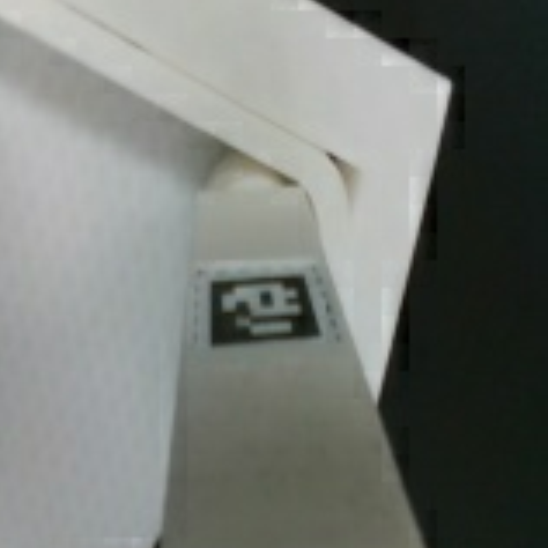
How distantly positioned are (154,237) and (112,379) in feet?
0.110

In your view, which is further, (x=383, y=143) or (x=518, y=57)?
(x=518, y=57)

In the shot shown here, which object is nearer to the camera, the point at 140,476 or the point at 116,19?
the point at 116,19

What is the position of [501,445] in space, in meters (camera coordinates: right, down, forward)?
(0.088, 0.038, 0.218)

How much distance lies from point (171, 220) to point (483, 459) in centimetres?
13.2

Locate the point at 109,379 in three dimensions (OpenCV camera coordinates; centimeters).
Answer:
(-5.9, 2.1, 19.2)

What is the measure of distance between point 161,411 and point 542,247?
0.467ft

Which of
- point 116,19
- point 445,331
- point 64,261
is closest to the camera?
point 116,19

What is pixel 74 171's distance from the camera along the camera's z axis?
0.585 ft

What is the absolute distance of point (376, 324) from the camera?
0.174m

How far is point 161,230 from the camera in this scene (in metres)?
0.185

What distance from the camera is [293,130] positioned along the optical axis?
16.1 cm

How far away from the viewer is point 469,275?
203 mm

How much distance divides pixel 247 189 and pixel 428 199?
72 millimetres

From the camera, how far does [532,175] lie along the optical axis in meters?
0.199

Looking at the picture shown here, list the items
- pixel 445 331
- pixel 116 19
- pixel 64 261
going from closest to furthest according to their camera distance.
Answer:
pixel 116 19 < pixel 64 261 < pixel 445 331

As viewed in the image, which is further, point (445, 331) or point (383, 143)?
point (445, 331)

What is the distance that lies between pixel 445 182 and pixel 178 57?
98 millimetres

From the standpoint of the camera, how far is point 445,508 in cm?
22.0

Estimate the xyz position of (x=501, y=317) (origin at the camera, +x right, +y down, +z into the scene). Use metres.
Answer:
(0.084, 0.009, 0.208)

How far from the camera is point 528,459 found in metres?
0.220

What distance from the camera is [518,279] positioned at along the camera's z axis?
206 millimetres
